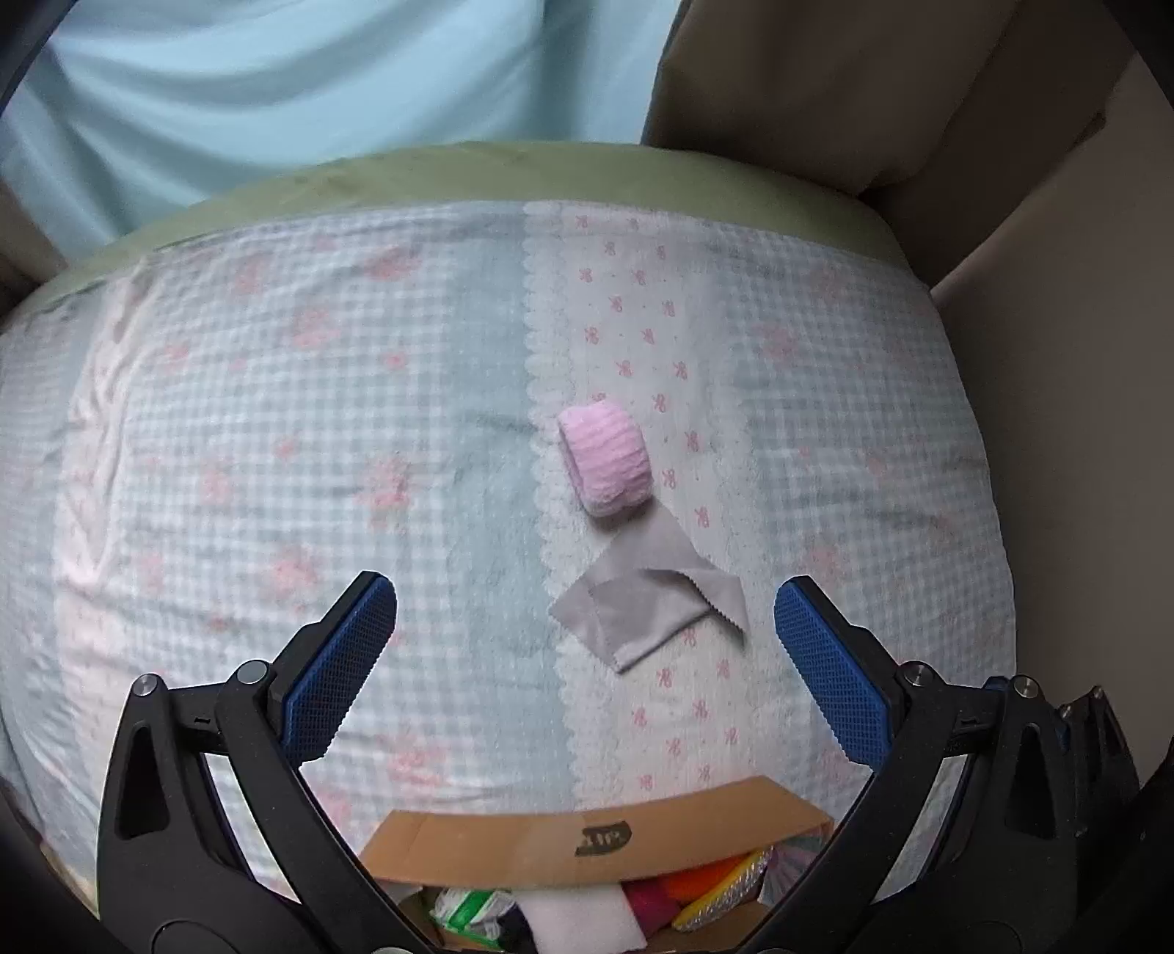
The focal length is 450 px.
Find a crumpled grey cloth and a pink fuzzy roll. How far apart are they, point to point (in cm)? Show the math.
Crumpled grey cloth: at (650, 596), depth ≈ 31.8 cm
Pink fuzzy roll: at (604, 461), depth ≈ 30.4 cm
Gap in the image plane ≈ 10.5 cm
Depth gap = 31.8 - 30.4 = 1.4 cm
Straight-line distance = √(gap in the image plane² + depth gap²) = √(10.5² + 1.4²) = 10.6 cm
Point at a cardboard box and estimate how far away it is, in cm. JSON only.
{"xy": [587, 837], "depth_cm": 22.4}
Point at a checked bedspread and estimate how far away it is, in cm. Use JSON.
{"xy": [293, 439], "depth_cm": 31.0}
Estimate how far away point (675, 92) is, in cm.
41.6
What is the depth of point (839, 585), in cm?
34.3
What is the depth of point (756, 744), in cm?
29.7
